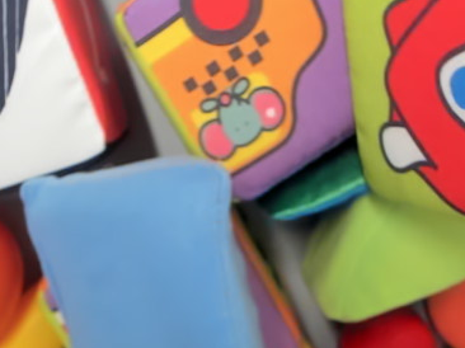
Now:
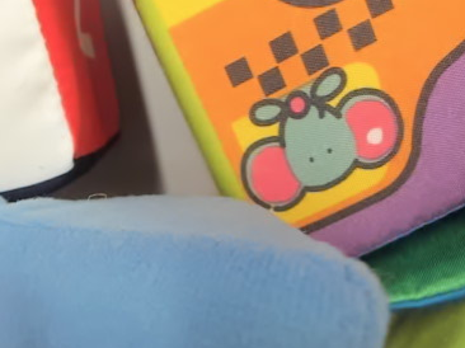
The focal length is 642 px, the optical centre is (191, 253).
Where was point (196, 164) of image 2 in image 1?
[182, 146]
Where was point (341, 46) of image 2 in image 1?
[244, 64]
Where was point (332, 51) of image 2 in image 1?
[240, 68]
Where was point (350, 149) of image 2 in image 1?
[257, 121]
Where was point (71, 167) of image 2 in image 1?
[103, 148]
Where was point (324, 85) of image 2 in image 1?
[238, 87]
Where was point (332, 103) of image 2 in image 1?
[244, 96]
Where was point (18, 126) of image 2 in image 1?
[71, 128]
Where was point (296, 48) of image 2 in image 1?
[220, 68]
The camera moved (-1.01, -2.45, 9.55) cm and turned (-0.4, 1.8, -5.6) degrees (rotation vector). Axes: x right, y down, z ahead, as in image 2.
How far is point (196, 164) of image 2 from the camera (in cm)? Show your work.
Match in image 1: (182, 146)
Lens distortion: small
Without the rotation = (182, 146) rotated by (0.4, -1.8, 5.6) degrees = (173, 140)
Disparity in y = 140 - 164 = -24 px
Pixels from centre = 140 - 253 = -113 px
Depth = (focal length · move down - pixels from centre · move ahead) / disparity = (642 · (-2.45) - (-113) · 9.55) / (-24) = (-1572.9 - (-1079.15)) / (-24) = -493.75 / (-24) = 20.6 cm
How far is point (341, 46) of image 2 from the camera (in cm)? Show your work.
Match in image 1: (244, 64)
Lens distortion: small
Without the rotation = (244, 64) rotated by (0.4, -1.8, 5.6) degrees = (242, 65)
Disparity in x = 242 - 341 = -99 px
Pixels from centre = 242 - 191 = 51 px
Depth = (focal length · move right - pixels from centre · move ahead) / disparity = (642 · (-1.01) - 51 · 9.55) / (-99) = (-648.42 - 487.05) / (-99) = -1135.47 / (-99) = 11.5 cm
